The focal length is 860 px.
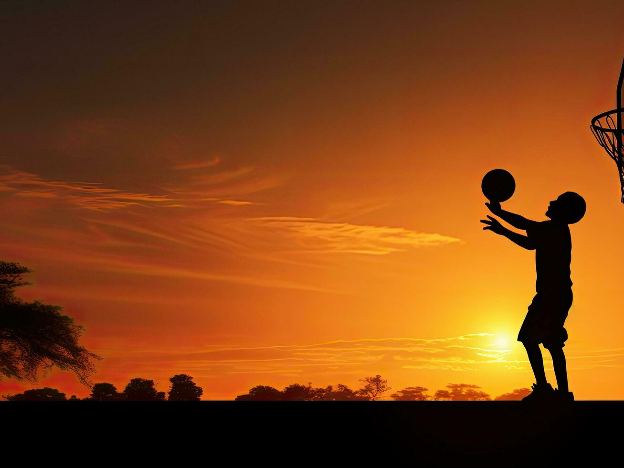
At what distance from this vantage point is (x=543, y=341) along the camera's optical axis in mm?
6424

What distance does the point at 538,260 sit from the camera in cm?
662

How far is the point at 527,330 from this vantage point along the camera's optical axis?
6.46 metres

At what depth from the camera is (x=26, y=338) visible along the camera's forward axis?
125 feet

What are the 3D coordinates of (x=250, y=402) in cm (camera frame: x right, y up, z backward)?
(-44, -120, -614)

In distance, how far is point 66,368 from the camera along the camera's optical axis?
38080 mm

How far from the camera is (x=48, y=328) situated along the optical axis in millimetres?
38303

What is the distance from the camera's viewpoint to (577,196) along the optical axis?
6807 mm

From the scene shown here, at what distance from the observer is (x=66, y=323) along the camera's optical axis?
38.9 metres

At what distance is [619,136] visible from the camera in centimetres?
1365
